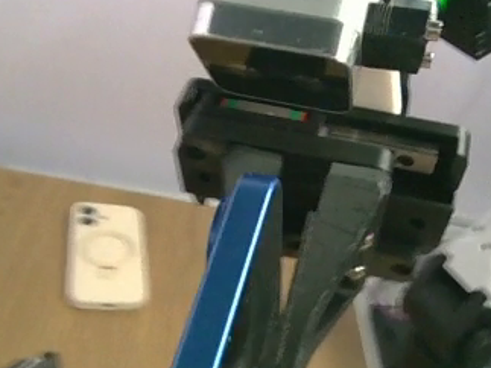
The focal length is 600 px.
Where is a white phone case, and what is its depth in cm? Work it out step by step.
Position in the image: (107, 277)
Opposite edges: (67, 256), (145, 256)
Apparent span = 145 - 67 = 78 px
Real span: about 7.9 cm
Depth = focal length * real span / apparent span = 600 * 7.9 / 78 = 60.8 cm
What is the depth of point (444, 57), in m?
0.73
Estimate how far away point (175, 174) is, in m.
0.80
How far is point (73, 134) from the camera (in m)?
0.76
